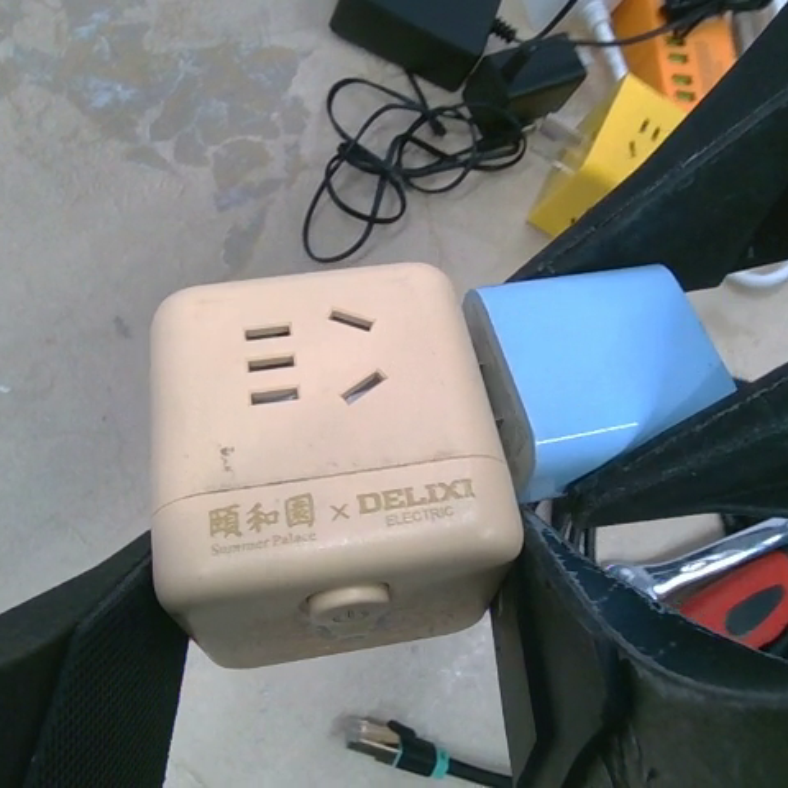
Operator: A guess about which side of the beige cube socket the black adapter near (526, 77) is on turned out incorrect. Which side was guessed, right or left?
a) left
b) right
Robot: a
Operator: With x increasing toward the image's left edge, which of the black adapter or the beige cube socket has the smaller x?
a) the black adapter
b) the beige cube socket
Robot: a
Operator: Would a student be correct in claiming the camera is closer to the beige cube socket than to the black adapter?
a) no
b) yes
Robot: b
